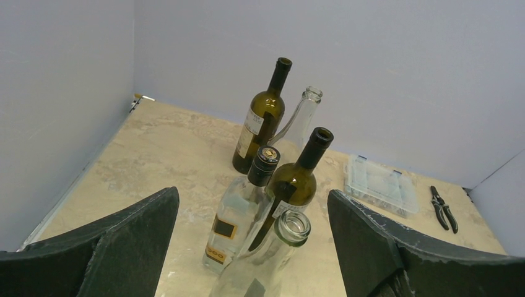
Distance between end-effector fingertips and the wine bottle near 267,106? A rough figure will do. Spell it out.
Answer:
Forty-two centimetres
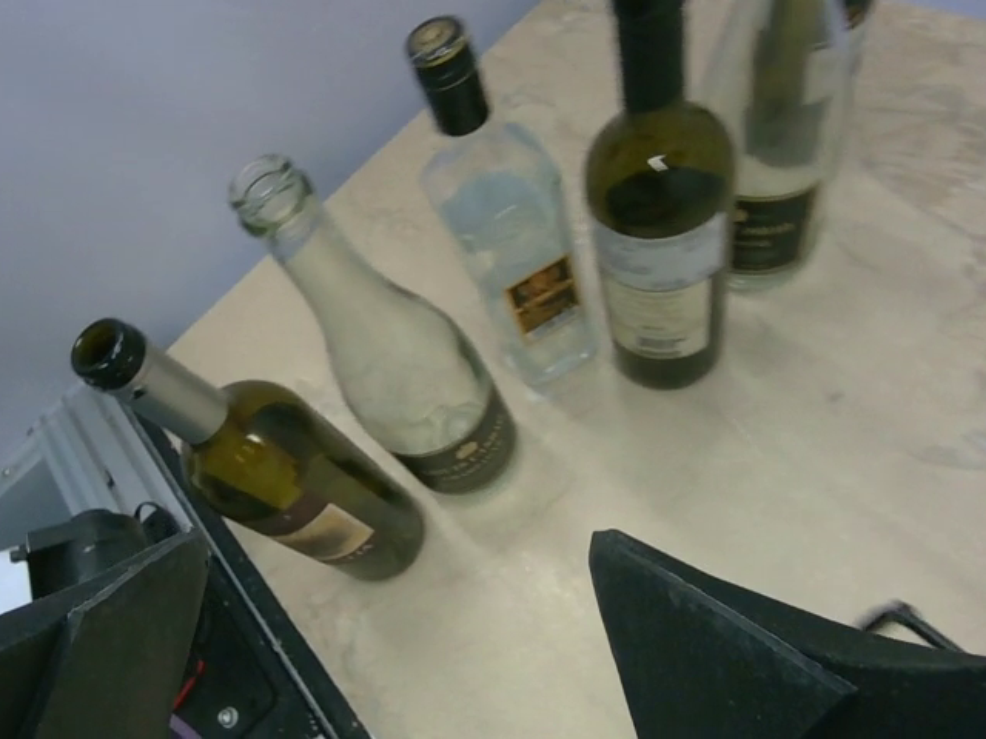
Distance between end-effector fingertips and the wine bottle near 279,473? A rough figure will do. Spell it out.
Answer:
Nineteen centimetres
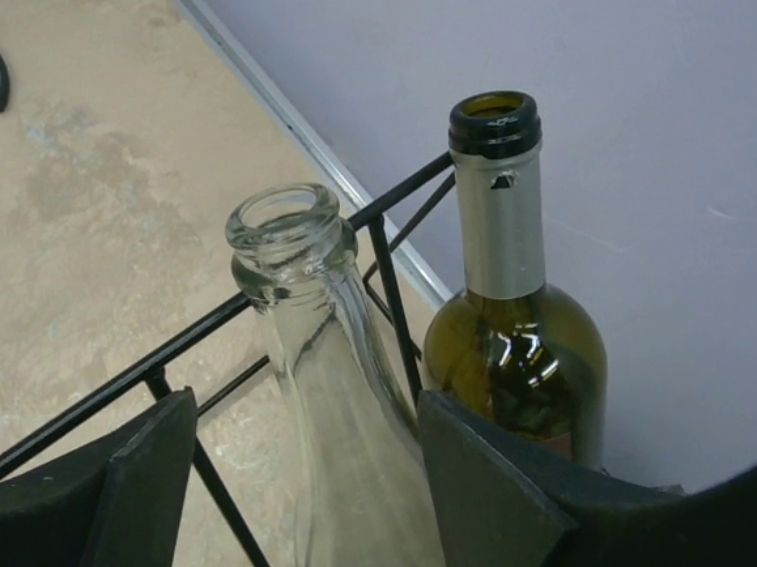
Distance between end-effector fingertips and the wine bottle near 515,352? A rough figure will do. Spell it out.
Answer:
Ten centimetres
